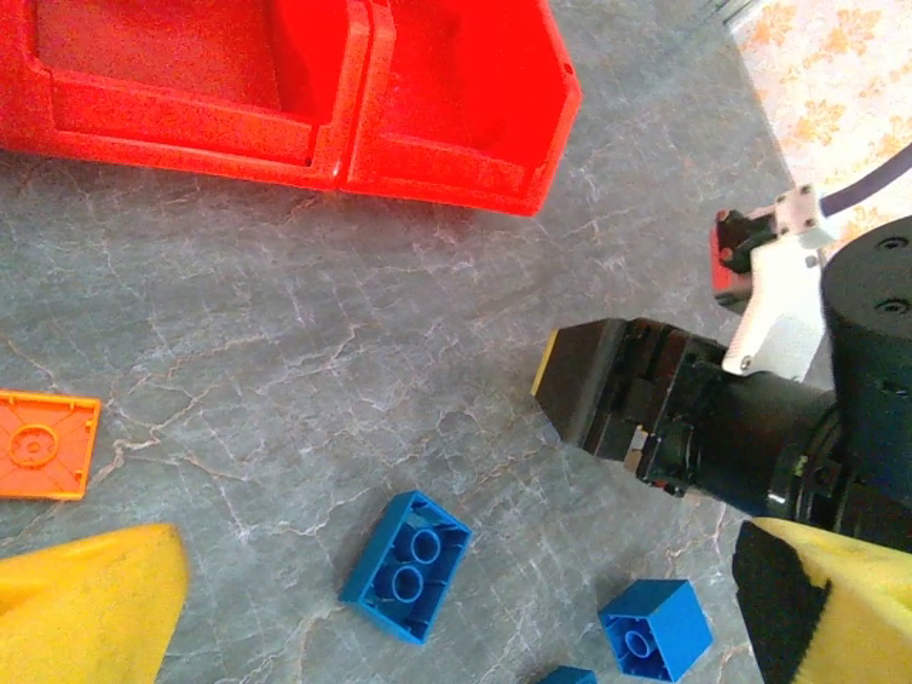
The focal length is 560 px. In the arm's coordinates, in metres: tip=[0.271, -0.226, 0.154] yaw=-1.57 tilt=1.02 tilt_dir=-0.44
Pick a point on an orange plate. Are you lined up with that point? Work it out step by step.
Orange plate: at (46, 428)
Where the gripper would land if lowered vertically: (235, 574)
Error right in the picture ≈ -0.068 m
Error up in the picture ≈ 0.041 m
Picture right, in the arm's axes = (cos(yaw), sin(yaw)) = (cos(-1.57), sin(-1.57)) = (0.001, -1.000)
Picture up, in the arm's axes = (-sin(yaw), cos(yaw)) = (1.000, 0.001)
Move = error right × picture right + error up × picture up = -0.068 × (0.001, -1.000) + 0.041 × (1.000, 0.001) = (0.041, 0.068) m
Target = tip + move = (0.271, -0.226) + (0.041, 0.068) = (0.312, -0.158) m
Length of the move = √(0.041² + 0.068²) = 0.079 m
Lined up (within 0.02 m)? 0.079 ≥ 0.02, so no
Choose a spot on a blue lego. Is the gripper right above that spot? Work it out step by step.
Blue lego: at (401, 577)
Where the gripper would land if lowered vertically: (235, 574)
Error right in the picture ≈ 0.060 m
Error up in the picture ≈ -0.001 m
Picture right, in the arm's axes = (cos(yaw), sin(yaw)) = (cos(-1.57), sin(-1.57)) = (0.001, -1.000)
Picture up, in the arm's axes = (-sin(yaw), cos(yaw)) = (1.000, 0.001)
Move = error right × picture right + error up × picture up = 0.060 × (0.001, -1.000) + (-0.001) × (1.000, 0.001) = (-0.001, -0.060) m
Target = tip + move = (0.271, -0.226) + (-0.001, -0.060) = (0.270, -0.286) m
Length of the move = √((-0.001)² + (-0.060)²) = 0.060 m
Lined up (within 0.02 m)? 0.060 ≥ 0.02, so no
